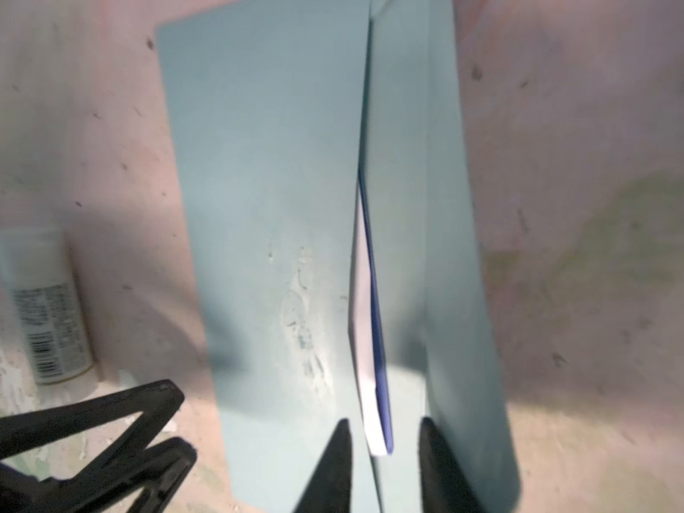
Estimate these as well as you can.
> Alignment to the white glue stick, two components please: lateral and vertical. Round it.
Left: 18 centimeters; up: 3 centimeters
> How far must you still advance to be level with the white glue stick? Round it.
8 centimeters
